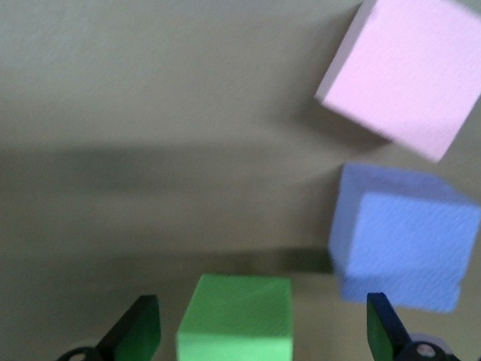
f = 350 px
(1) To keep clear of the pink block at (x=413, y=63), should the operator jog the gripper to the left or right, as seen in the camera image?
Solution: left
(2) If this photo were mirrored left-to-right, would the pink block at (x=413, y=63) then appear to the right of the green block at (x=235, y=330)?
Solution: no
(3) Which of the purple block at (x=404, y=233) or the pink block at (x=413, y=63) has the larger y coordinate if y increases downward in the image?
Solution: the purple block
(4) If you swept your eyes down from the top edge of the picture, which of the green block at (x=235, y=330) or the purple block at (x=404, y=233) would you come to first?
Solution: the purple block
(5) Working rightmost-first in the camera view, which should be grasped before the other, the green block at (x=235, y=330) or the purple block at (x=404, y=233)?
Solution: the purple block
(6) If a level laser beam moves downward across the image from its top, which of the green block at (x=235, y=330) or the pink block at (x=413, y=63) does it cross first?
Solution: the pink block
